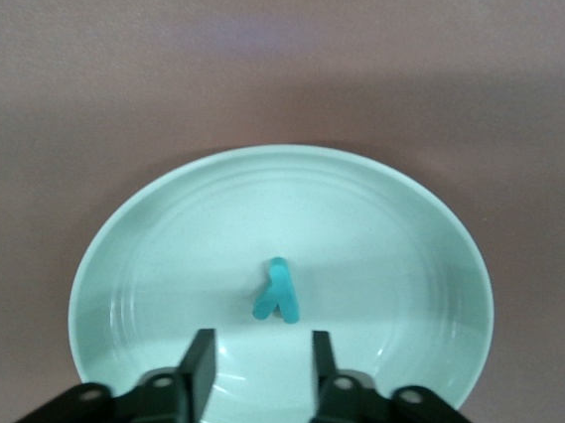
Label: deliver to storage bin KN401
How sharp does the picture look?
Slightly blurry
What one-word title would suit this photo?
Plate
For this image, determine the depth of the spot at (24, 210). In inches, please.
7 inches
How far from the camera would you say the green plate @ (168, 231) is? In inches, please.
7 inches
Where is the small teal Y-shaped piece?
On the pale green plate
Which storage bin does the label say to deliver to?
The label says to deliver to storage bin KN401.
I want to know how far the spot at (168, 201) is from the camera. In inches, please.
6 inches
